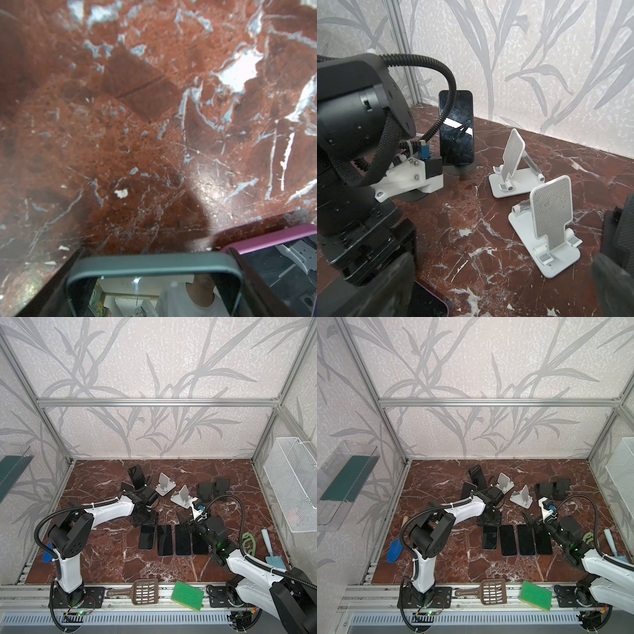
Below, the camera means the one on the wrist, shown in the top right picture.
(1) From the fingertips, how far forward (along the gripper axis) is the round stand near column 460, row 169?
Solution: 30.2 centimetres in the pointing direction.
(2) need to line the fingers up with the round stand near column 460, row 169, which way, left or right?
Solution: Confirmed: left.
